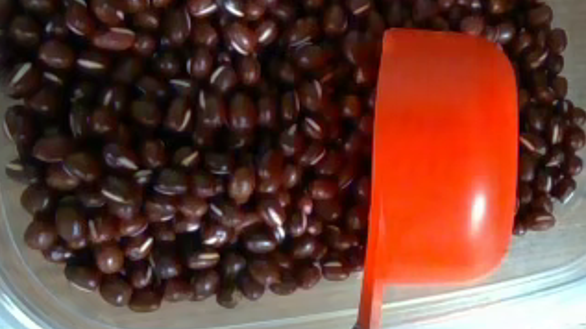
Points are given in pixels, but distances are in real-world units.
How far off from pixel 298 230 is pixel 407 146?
0.041 meters

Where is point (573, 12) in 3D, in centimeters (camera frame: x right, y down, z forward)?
(9.5, -5.2, 19.1)

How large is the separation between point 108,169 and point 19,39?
31mm

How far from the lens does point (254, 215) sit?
141 mm

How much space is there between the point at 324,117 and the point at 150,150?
3.8cm

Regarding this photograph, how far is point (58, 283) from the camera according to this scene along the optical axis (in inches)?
5.27

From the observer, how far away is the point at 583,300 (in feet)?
0.419

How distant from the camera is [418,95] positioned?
110mm

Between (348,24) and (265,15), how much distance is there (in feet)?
0.062

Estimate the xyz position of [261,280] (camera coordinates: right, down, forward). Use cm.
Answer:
(-0.7, 2.7, 14.3)

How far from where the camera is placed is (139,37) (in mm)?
134

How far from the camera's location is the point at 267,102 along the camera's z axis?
0.445ft

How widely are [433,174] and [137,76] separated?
69mm

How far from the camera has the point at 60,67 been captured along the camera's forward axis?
131 mm

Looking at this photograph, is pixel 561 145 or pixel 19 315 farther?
pixel 561 145

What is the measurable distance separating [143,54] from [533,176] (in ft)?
0.324

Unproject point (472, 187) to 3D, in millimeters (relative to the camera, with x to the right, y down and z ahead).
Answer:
(33, 4, 106)

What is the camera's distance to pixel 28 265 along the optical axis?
13.0 centimetres

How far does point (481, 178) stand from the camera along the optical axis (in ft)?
0.347
